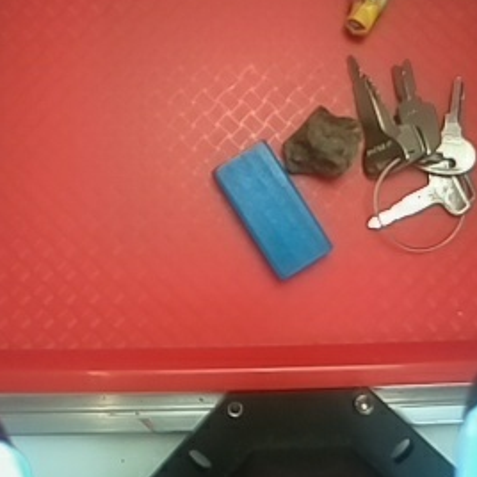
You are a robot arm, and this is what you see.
**If I drew a straight line from the red tray near (x=32, y=72) to the blue block near (x=273, y=214), how long would it be?
(a) 8.3 cm
(b) 14.0 cm**
b

**Let me know the length of the blue block.
(a) 6.1 cm
(b) 0.9 cm
(c) 3.3 cm
(d) 1.8 cm**
a

**Tell me the distance between the camera and the blue block.
(a) 27.4 cm
(b) 10.5 cm
(c) 6.5 cm
(d) 16.9 cm**
a

**Not the length, the width: how wide is the blue block?
(a) 10.3 cm
(b) 3.0 cm
(c) 6.8 cm
(d) 4.5 cm**
b

**Need depth of the rock from the camera.
(a) 14.4 cm
(b) 25.7 cm**
b

